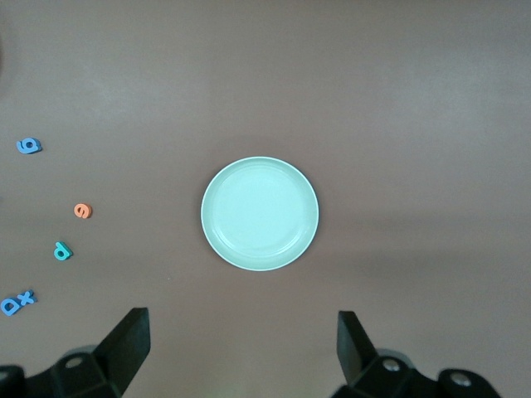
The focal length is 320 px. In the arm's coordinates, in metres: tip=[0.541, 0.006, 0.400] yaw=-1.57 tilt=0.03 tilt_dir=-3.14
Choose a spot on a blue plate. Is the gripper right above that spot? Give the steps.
Blue plate: pixel (259, 207)
Spot straight below the gripper: (259, 200)
Gap right in the image ≈ 0.000 m
Gap up in the image ≈ -0.013 m
Image right, in the arm's axes = (cos(yaw), sin(yaw)) = (cos(-1.57), sin(-1.57)) = (0.001, -1.000)
Image up, in the arm's axes = (-sin(yaw), cos(yaw)) = (1.000, 0.001)
Move = gap right × image right + gap up × image up = 0.000 × (0.001, -1.000) + (-0.013) × (1.000, 0.001) = (-0.013, 0.000) m
New position = tip + move = (0.541, 0.006) + (-0.013, 0.000) = (0.528, 0.006) m
Length of the move = √((-0.013)² + 0.000²) = 0.013 m
Lined up (within 0.02 m)? 0.013 < 0.02, so yes
